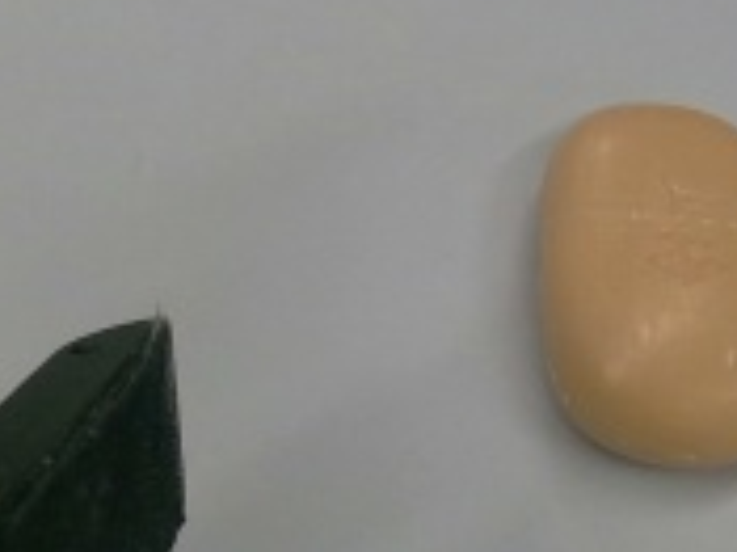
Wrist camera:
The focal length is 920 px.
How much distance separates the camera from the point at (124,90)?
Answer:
0.25 metres
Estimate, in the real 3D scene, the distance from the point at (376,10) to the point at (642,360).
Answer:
0.14 metres
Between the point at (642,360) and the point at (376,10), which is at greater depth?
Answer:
the point at (376,10)
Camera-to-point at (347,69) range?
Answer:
0.25 metres
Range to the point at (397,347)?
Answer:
0.20 metres
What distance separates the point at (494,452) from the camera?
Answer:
0.19 metres
